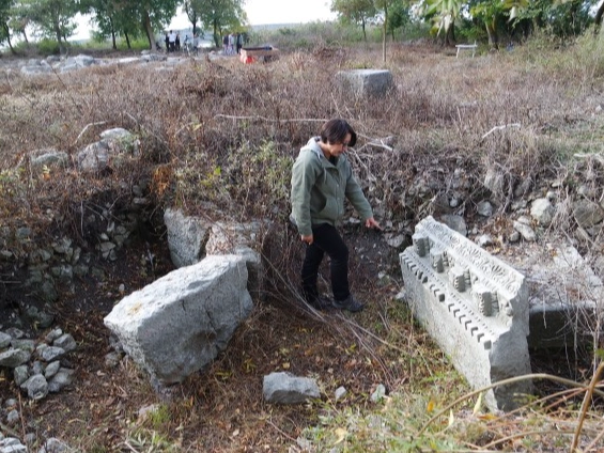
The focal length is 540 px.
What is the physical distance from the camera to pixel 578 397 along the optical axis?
3.56 meters

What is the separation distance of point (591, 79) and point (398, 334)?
21.6 feet

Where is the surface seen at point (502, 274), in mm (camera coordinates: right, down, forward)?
(1226, 290, 3293)

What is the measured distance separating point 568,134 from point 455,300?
3425 mm

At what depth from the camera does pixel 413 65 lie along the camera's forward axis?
1313cm

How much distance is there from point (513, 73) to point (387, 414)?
28.4 ft

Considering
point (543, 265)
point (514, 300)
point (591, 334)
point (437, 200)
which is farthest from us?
point (437, 200)

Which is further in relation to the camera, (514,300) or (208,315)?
(208,315)

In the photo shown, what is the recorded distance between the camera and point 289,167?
5.33m

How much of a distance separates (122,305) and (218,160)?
2.39 metres

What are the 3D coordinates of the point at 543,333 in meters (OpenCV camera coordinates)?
(1.74, 0.77, 3.89)

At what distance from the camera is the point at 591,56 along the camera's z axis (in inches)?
357

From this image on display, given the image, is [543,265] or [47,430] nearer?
[47,430]

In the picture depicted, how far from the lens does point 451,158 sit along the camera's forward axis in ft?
18.4

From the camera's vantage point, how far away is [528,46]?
39.9ft

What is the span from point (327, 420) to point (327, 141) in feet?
6.23

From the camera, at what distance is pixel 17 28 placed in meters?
29.5

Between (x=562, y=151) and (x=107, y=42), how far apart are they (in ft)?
113

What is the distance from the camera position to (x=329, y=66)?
10255 mm

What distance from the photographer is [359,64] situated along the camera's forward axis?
1095 cm

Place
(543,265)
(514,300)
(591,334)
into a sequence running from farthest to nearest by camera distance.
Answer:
1. (543,265)
2. (591,334)
3. (514,300)

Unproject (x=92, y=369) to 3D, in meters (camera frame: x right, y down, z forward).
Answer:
(-1.55, 1.05, 3.96)

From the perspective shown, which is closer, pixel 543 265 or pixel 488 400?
pixel 488 400
